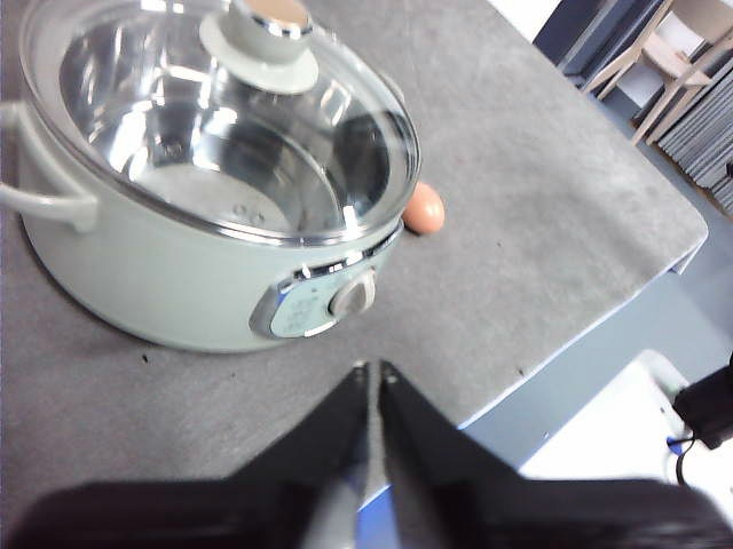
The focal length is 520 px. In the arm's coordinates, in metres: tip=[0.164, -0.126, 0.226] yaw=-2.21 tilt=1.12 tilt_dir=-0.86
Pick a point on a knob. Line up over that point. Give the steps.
Knob: at (355, 297)
Spot straight below the gripper: below the picture
Offset right in the picture ~ 0.046 m
Offset up in the picture ~ 0.140 m
Picture right, in the arm's axes = (cos(yaw), sin(yaw)) = (cos(-2.21), sin(-2.21)) = (-0.597, -0.803)
Picture up, in the arm's axes = (-sin(yaw), cos(yaw)) = (0.803, -0.597)
Move = offset right * picture right + offset up * picture up = 0.046 * (-0.597, -0.803) + 0.140 * (0.803, -0.597) = (0.085, -0.121) m
Target = tip + move = (0.164, -0.126) + (0.085, -0.121) = (0.249, -0.247) m
Length of the move = sqrt(0.085**2 + (-0.121)**2) = 0.148 m
Already lined up (within 0.02 m)? 0.148 >= 0.02, so no
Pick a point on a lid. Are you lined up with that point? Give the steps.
Lid: at (187, 114)
Spot straight below the gripper: below the picture
Offset right in the picture ~ -0.089 m
Offset up in the picture ~ 0.293 m
Picture right, in the arm's axes = (cos(yaw), sin(yaw)) = (cos(-2.21), sin(-2.21)) = (-0.597, -0.803)
Picture up, in the arm's axes = (-sin(yaw), cos(yaw)) = (0.803, -0.597)
Move = offset right * picture right + offset up * picture up = -0.089 * (-0.597, -0.803) + 0.293 * (0.803, -0.597) = (0.288, -0.103) m
Target = tip + move = (0.164, -0.126) + (0.288, -0.103) = (0.452, -0.229) m
Length of the move = sqrt(0.288**2 + (-0.103)**2) = 0.306 m
Lined up (within 0.02 m)? 0.306 >= 0.02, so no
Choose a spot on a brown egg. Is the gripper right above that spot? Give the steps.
Brown egg: at (424, 216)
Spot straight below the gripper: below the picture
Offset right in the picture ~ 0.144 m
Offset up in the picture ~ 0.321 m
Picture right, in the arm's axes = (cos(yaw), sin(yaw)) = (cos(-2.21), sin(-2.21)) = (-0.597, -0.803)
Picture up, in the arm's axes = (-sin(yaw), cos(yaw)) = (0.803, -0.597)
Move = offset right * picture right + offset up * picture up = 0.144 * (-0.597, -0.803) + 0.321 * (0.803, -0.597) = (0.172, -0.307) m
Target = tip + move = (0.164, -0.126) + (0.172, -0.307) = (0.336, -0.433) m
Length of the move = sqrt(0.172**2 + (-0.307)**2) = 0.352 m
Lined up (within 0.02 m)? 0.352 >= 0.02, so no
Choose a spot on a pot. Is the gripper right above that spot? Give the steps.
Pot: at (220, 165)
Spot straight below the gripper: below the picture
Offset right in the picture ~ -0.057 m
Offset up in the picture ~ 0.298 m
Picture right, in the arm's axes = (cos(yaw), sin(yaw)) = (cos(-2.21), sin(-2.21)) = (-0.597, -0.803)
Picture up, in the arm's axes = (-sin(yaw), cos(yaw)) = (0.803, -0.597)
Move = offset right * picture right + offset up * picture up = -0.057 * (-0.597, -0.803) + 0.298 * (0.803, -0.597) = (0.273, -0.132) m
Target = tip + move = (0.164, -0.126) + (0.273, -0.132) = (0.437, -0.258) m
Length of the move = sqrt(0.273**2 + (-0.132)**2) = 0.303 m
Lined up (within 0.02 m)? 0.303 >= 0.02, so no
